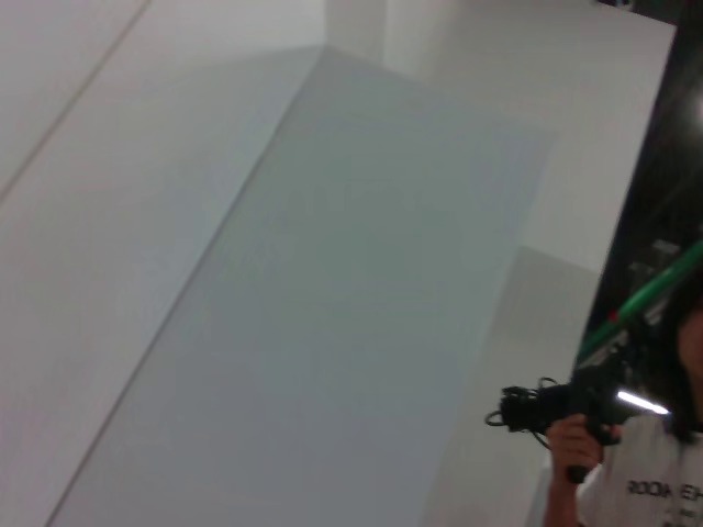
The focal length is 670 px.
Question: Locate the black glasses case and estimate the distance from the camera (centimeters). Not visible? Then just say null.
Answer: null

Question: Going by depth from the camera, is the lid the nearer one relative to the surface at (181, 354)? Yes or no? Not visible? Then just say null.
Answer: null

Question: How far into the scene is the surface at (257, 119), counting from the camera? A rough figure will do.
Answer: 88 cm

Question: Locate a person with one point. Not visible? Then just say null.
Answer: (643, 449)

